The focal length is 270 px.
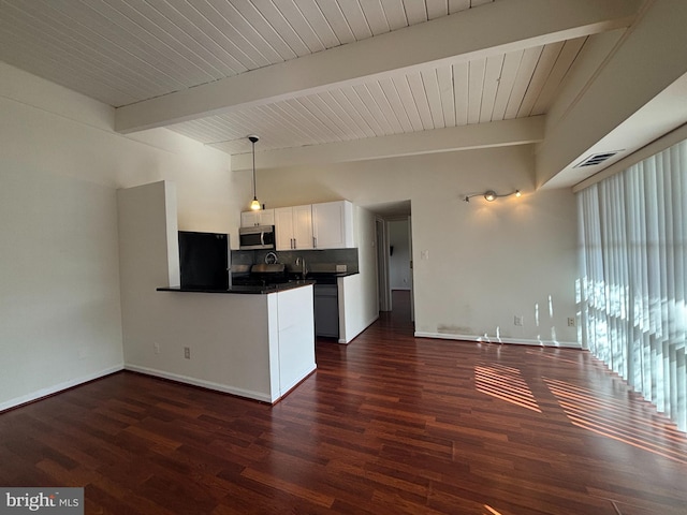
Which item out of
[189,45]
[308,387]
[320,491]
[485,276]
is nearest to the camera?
[320,491]

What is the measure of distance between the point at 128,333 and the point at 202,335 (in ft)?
4.12

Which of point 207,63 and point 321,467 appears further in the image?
point 207,63

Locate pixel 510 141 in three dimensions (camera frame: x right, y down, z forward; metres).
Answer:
(2.07, -1.45, 3.37)

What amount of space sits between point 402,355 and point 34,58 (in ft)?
15.3

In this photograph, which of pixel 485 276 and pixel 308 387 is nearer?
pixel 308 387

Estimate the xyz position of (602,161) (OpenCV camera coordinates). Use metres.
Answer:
(2.34, -0.87, 2.45)

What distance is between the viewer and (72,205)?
111 inches

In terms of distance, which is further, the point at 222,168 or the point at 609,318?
the point at 222,168

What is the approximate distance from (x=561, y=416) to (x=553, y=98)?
3076mm

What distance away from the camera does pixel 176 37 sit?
2059 mm

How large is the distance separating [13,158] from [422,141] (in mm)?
4288

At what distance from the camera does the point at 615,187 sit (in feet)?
8.49

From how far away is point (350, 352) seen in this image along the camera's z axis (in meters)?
3.67

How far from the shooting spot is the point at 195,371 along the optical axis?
2.77m

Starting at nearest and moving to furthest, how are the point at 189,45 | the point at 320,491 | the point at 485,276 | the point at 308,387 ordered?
the point at 320,491 → the point at 189,45 → the point at 308,387 → the point at 485,276

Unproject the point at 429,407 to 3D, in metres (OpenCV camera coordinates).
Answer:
(0.73, 1.26, 2.29)

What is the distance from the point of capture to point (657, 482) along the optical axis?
1498mm

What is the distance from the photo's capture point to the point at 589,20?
1.63 metres

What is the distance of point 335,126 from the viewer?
3.58 meters

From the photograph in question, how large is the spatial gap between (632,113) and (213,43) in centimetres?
290

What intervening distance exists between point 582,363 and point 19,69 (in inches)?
251

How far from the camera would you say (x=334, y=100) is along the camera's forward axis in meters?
2.95
